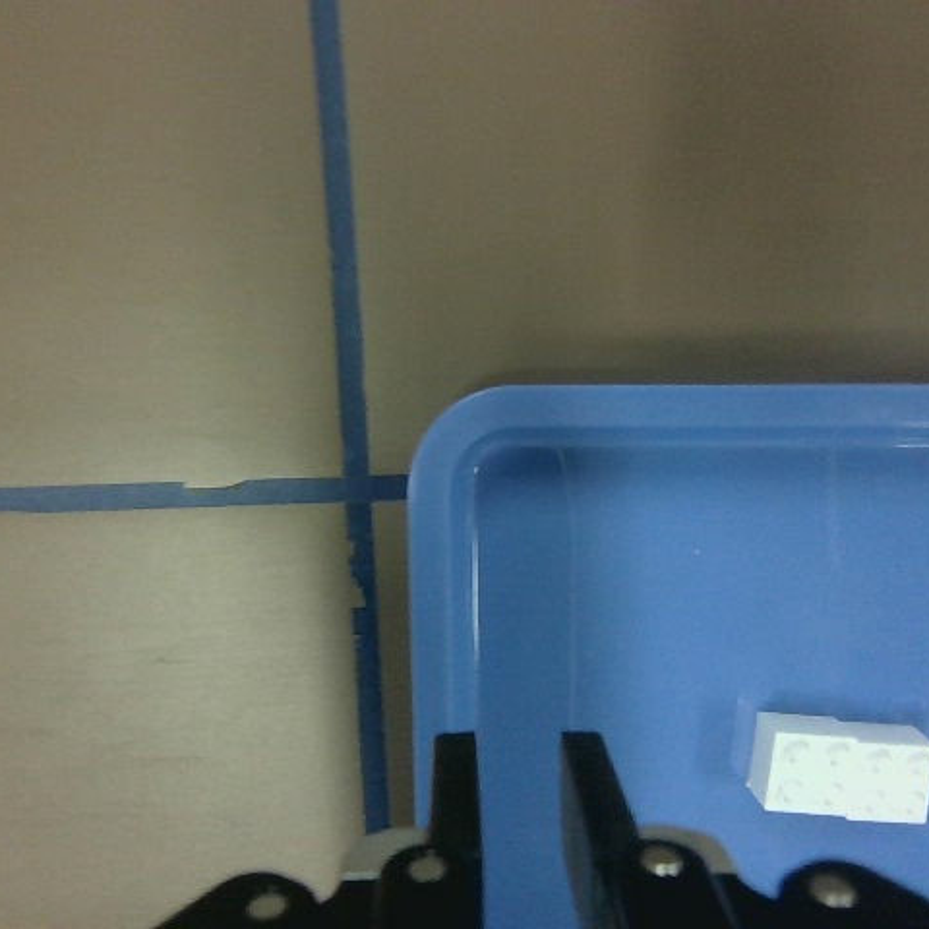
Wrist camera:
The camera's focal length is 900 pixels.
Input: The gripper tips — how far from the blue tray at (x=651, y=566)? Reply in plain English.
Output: The separation between the fingertips and the blue tray at (x=651, y=566) measures 7.7 inches.
